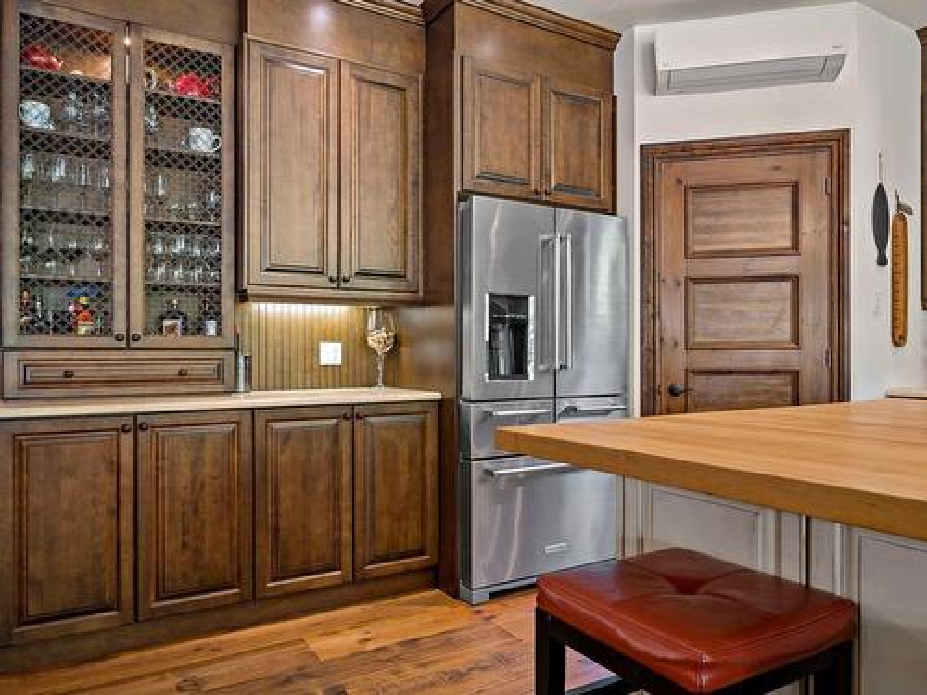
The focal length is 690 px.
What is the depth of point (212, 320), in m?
2.988
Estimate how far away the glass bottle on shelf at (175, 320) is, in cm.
291.5
